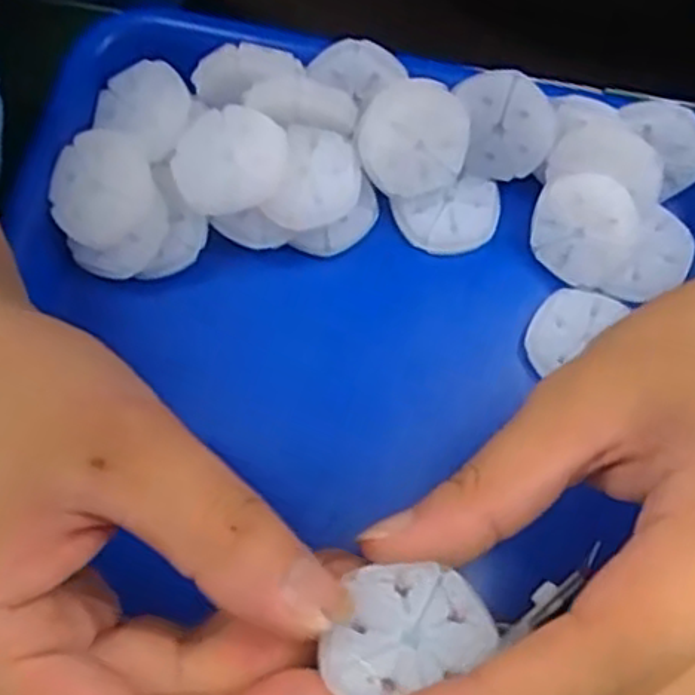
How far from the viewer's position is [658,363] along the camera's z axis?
202 millimetres

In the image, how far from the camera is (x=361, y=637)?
18.4 centimetres

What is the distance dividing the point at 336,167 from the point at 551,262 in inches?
3.22

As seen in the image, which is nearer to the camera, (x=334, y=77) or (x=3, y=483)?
(x=3, y=483)

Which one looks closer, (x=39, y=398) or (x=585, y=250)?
(x=39, y=398)

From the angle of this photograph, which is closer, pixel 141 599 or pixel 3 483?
pixel 3 483

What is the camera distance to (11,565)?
17.8cm

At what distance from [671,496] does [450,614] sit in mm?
55

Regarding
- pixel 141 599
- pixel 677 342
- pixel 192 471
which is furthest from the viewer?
pixel 141 599

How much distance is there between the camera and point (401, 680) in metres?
0.18

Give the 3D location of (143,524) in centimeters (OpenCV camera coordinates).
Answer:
(-4.2, 3.7, 17.8)

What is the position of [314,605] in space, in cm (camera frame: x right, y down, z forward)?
(-0.7, 5.2, 17.4)

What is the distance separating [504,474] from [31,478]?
0.10 m

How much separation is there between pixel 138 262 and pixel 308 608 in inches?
6.33

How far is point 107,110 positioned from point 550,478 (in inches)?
8.17

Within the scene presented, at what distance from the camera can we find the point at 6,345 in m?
0.20

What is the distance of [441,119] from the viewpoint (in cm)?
29.3

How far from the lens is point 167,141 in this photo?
29.8 cm

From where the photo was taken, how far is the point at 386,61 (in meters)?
0.30

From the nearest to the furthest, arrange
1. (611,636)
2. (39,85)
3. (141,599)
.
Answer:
1. (611,636)
2. (141,599)
3. (39,85)

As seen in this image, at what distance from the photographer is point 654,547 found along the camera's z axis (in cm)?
16.2

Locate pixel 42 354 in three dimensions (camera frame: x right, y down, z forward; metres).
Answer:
(-0.069, 0.002, 0.199)

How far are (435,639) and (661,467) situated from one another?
0.06 meters
